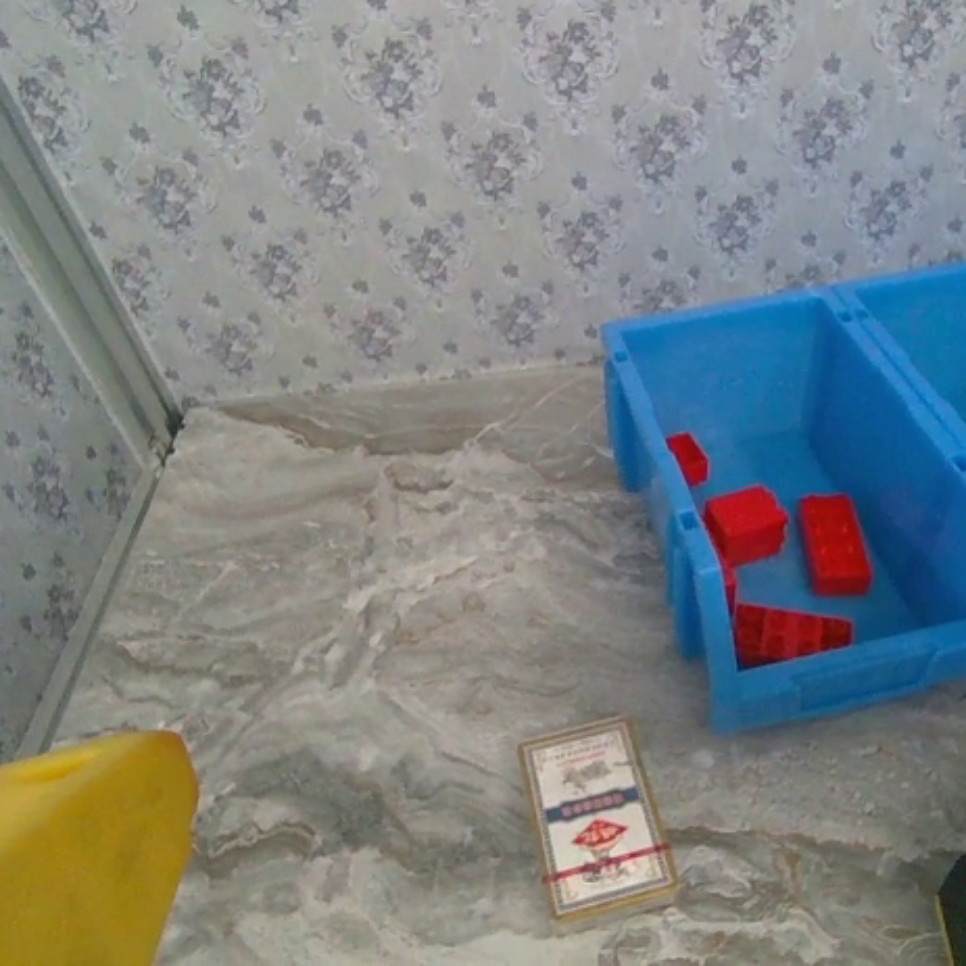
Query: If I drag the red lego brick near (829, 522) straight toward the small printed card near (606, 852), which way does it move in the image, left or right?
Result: Left.
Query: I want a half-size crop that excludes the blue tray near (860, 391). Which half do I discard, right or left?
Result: Right.
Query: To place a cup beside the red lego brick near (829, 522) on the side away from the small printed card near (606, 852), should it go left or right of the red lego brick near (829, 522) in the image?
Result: Right.
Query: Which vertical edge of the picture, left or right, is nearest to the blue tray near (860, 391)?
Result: Right.
